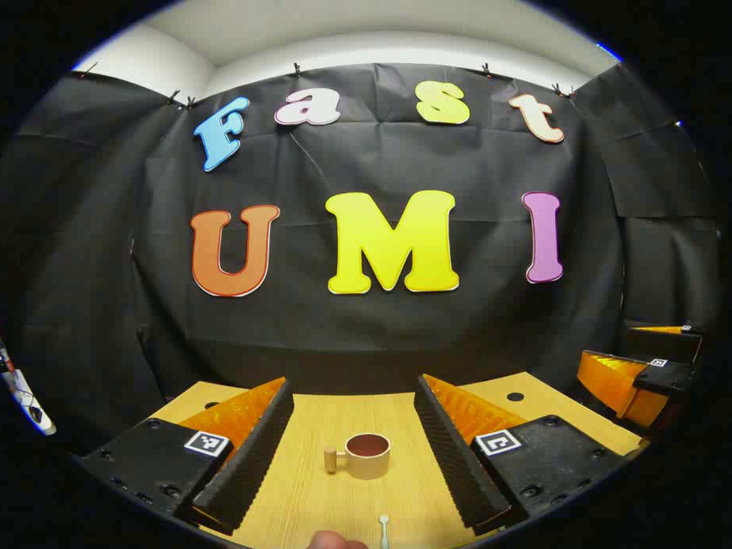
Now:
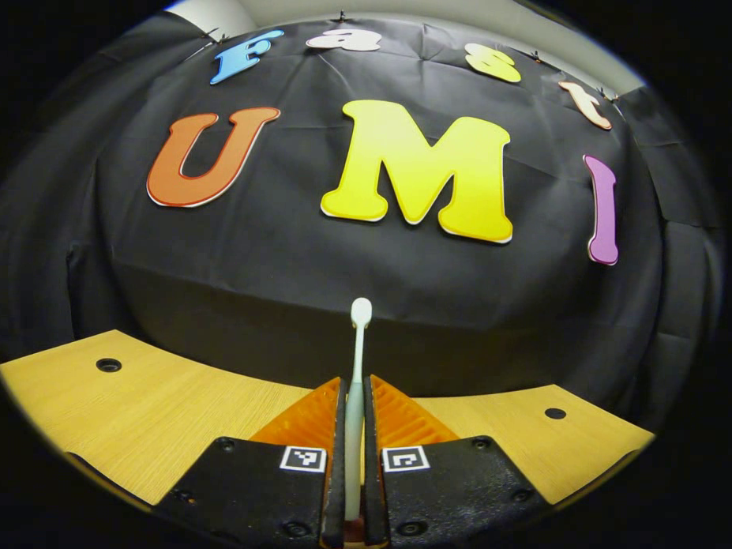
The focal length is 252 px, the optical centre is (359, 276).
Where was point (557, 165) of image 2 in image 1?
[499, 208]
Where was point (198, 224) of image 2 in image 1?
[248, 307]
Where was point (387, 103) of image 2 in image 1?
[356, 193]
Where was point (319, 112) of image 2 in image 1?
[308, 207]
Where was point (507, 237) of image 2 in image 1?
[455, 285]
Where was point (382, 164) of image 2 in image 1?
[362, 251]
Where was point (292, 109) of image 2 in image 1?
[287, 204]
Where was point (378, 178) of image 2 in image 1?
[361, 262]
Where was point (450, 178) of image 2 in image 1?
[409, 253]
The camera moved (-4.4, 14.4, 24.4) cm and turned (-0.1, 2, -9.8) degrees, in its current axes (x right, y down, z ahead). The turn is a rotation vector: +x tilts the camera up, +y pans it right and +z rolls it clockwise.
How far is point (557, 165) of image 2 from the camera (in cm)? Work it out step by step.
In image 1: (499, 208)
Lens distortion: too large to triangulate
Depth by eye ≈ 39.8 cm
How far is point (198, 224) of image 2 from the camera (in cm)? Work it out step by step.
In image 1: (248, 307)
Lens distortion: too large to triangulate
Depth by eye ≈ 37.7 cm
